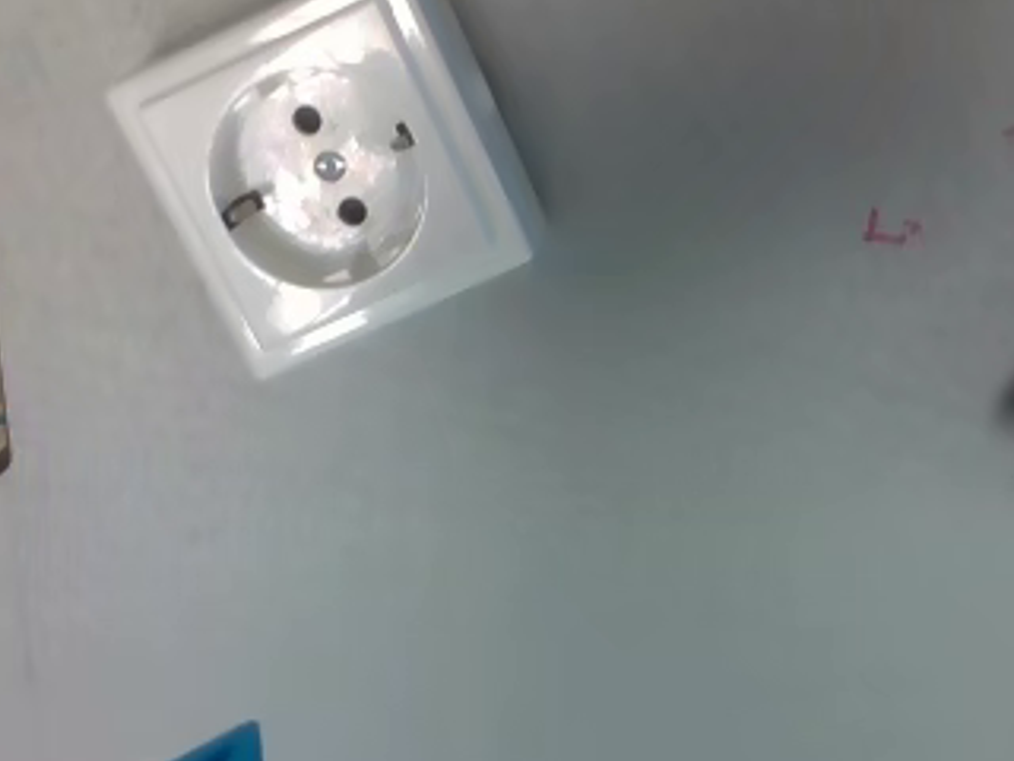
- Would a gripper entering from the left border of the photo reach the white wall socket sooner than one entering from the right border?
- yes
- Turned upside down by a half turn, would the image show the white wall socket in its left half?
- no
